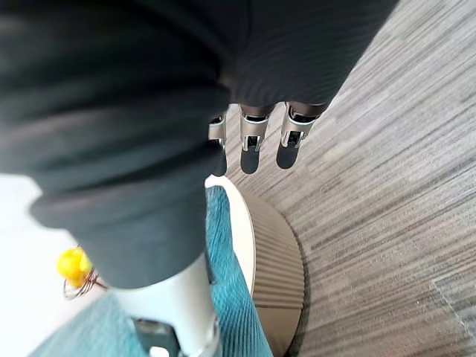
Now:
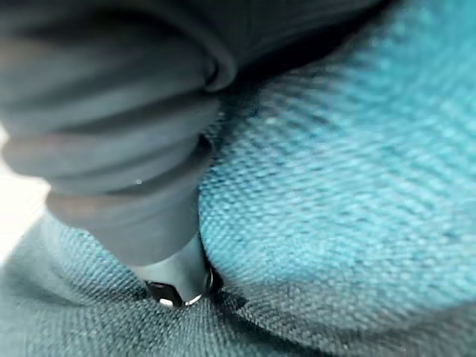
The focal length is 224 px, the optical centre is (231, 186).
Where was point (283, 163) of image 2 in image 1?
out of view
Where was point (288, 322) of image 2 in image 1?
out of view
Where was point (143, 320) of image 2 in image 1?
out of view
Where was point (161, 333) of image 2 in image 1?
out of view
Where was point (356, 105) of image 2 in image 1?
out of view
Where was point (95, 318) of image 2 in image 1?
out of view
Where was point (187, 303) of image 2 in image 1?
out of view
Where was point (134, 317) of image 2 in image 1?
out of view
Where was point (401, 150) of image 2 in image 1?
out of view
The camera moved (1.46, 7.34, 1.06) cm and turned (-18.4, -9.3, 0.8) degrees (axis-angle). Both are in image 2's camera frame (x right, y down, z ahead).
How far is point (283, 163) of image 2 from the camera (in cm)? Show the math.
In image 1: out of view, so can't triangulate
Estimated depth: about 6.5 cm
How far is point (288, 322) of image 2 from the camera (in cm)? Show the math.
In image 1: out of view, so can't triangulate
Estimated depth: about 7.1 cm
